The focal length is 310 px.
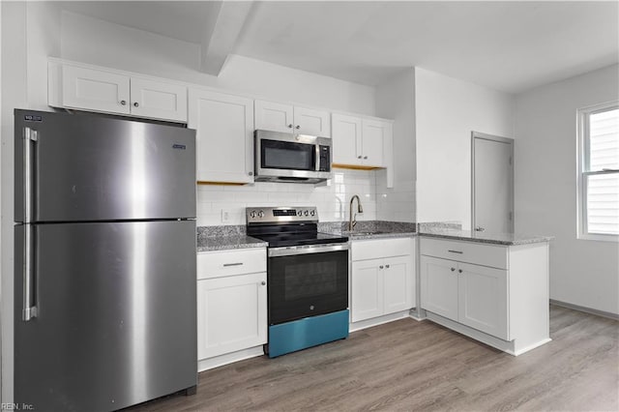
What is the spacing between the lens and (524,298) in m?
2.48

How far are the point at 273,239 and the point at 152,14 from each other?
201 centimetres

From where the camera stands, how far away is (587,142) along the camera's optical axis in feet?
11.3

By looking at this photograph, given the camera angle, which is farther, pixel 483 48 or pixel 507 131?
pixel 507 131

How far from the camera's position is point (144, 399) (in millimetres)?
1780

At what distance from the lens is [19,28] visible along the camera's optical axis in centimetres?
173

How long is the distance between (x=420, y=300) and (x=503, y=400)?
134cm

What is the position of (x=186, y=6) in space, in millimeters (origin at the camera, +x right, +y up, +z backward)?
(-920, 1490, -2287)

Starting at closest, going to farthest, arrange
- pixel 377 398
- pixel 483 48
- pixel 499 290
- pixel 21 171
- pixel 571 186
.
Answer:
pixel 21 171
pixel 377 398
pixel 499 290
pixel 483 48
pixel 571 186

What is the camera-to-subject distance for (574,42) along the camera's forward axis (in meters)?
2.77

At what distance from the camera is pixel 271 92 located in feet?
10.4

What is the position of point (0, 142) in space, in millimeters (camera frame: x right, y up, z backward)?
(-1668, 342, -1654)

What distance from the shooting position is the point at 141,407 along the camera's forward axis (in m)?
1.84

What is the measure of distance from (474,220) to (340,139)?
1.96 metres

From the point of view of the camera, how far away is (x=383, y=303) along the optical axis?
9.82ft

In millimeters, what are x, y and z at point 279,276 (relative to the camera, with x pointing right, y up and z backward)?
(-238, -549, -2398)

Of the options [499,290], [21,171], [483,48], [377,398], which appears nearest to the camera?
[21,171]

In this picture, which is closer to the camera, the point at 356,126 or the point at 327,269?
the point at 327,269

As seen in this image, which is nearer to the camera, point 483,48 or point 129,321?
point 129,321

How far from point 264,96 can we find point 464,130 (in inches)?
94.5

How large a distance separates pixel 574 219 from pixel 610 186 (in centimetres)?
47

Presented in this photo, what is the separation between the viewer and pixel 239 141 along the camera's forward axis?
2617mm

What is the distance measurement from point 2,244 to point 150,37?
196 cm
